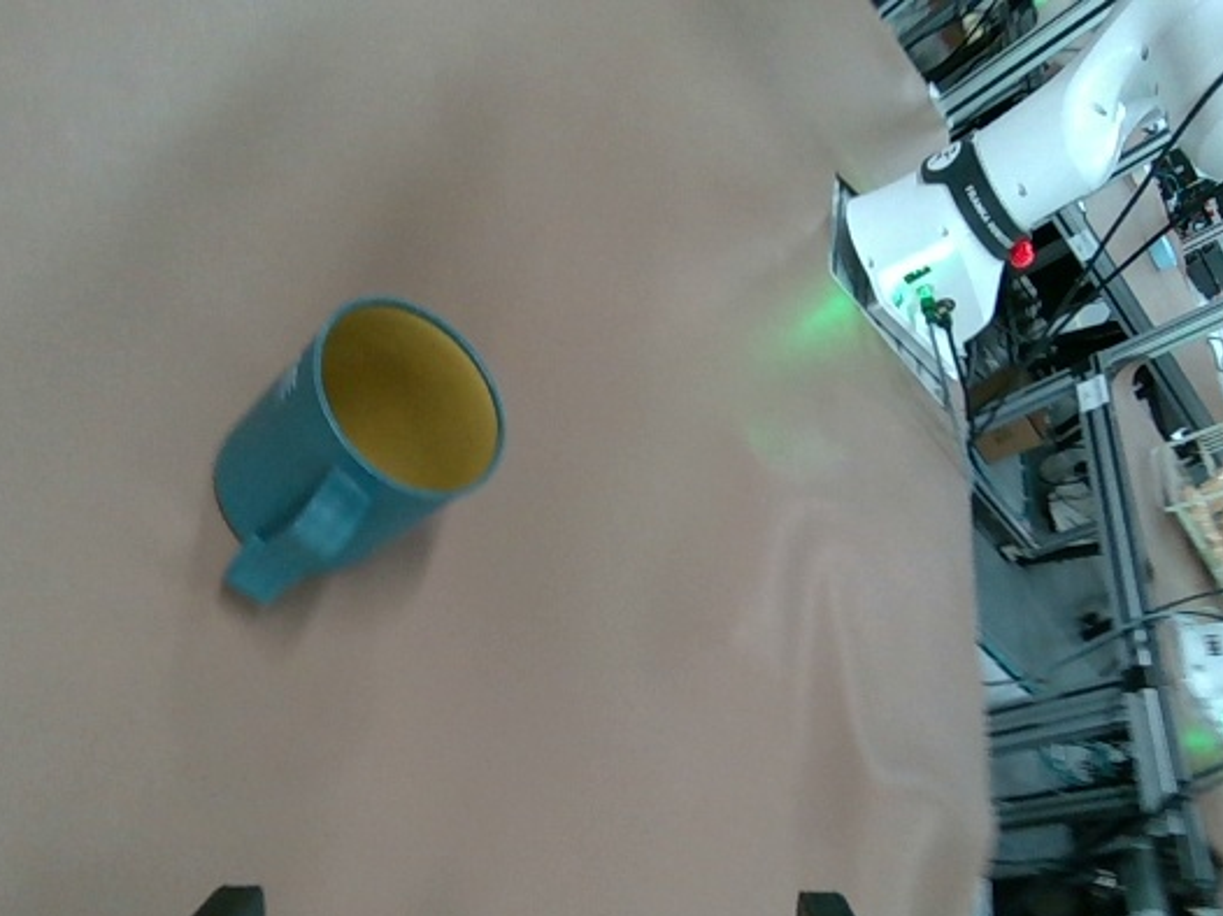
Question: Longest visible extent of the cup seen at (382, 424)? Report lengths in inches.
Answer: ~4.6 in

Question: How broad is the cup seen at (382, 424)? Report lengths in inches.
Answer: ~2.8 in

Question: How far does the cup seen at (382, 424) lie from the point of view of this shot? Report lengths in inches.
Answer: ~14.8 in

